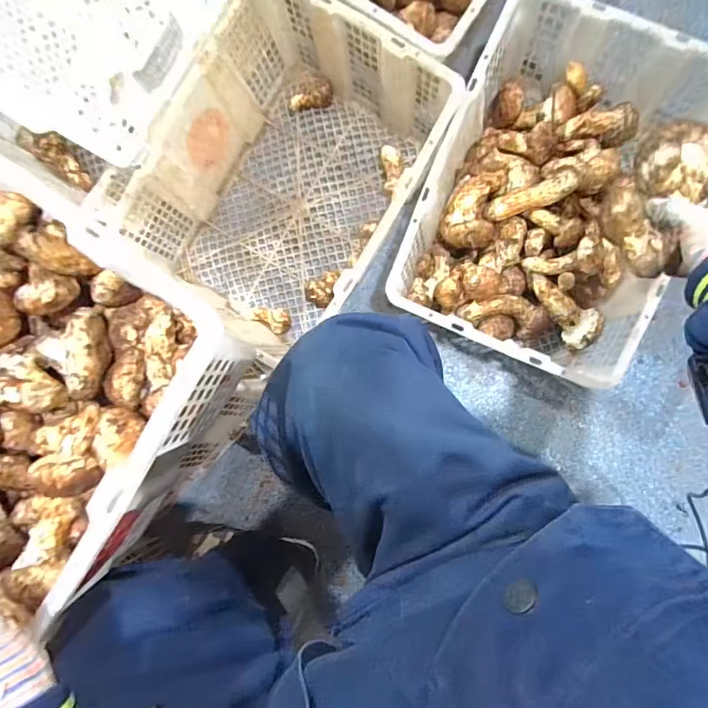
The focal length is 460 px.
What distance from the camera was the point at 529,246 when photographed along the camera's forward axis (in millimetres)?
725

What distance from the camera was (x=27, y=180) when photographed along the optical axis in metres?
0.363

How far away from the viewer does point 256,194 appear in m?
0.841

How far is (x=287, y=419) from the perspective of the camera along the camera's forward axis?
15.01 inches

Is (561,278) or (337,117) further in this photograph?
(337,117)

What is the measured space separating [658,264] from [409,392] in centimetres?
31.7

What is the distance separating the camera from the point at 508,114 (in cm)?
72.8

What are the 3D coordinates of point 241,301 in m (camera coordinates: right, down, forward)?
(-0.193, -0.086, 0.835)

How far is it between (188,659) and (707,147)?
697 millimetres

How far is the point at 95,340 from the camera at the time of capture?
42.1 centimetres

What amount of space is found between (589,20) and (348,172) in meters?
0.393

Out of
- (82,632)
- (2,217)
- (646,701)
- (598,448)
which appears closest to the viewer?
(646,701)

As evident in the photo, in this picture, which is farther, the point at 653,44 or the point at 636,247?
the point at 653,44

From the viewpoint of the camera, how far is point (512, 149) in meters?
0.738

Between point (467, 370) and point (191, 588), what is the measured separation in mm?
535

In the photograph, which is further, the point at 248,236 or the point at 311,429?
the point at 248,236

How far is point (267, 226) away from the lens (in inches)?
32.75

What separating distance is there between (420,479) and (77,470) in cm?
27.7

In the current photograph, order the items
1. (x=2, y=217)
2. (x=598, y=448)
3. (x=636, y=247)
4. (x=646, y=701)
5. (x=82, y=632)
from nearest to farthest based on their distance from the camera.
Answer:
(x=646, y=701), (x=2, y=217), (x=82, y=632), (x=636, y=247), (x=598, y=448)

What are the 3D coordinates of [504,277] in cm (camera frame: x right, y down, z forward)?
(24.1, -11.8, 73.8)

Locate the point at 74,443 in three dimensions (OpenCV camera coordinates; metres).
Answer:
(-0.234, 0.077, 0.397)

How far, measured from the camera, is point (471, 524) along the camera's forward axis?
0.330 m

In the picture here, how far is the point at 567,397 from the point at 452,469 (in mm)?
525
